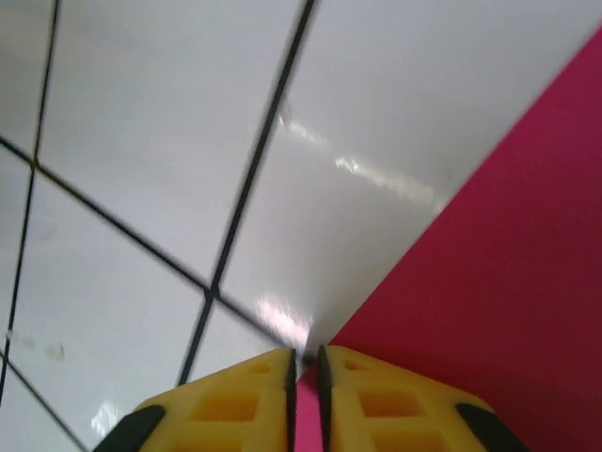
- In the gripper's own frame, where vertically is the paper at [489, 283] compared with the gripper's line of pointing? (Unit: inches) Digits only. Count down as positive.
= -1.2
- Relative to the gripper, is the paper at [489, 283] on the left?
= No.
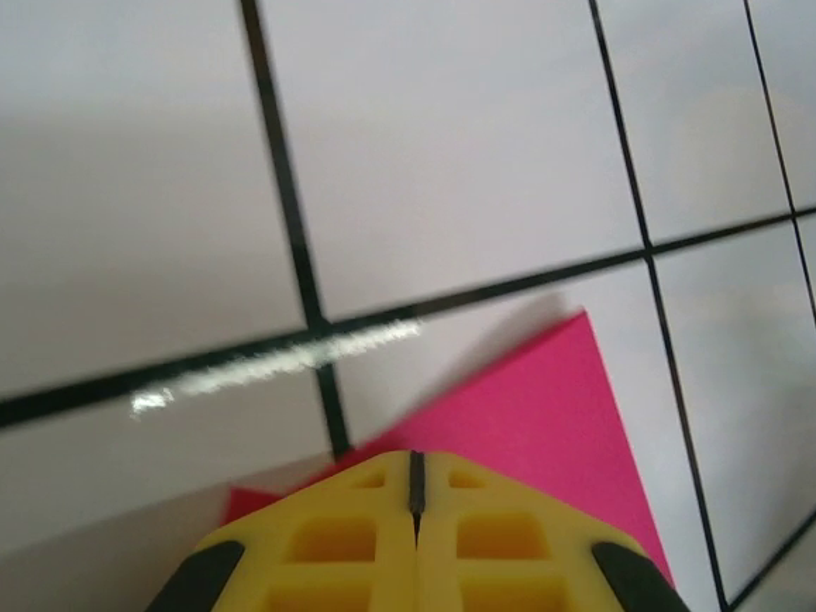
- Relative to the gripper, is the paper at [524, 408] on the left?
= No.
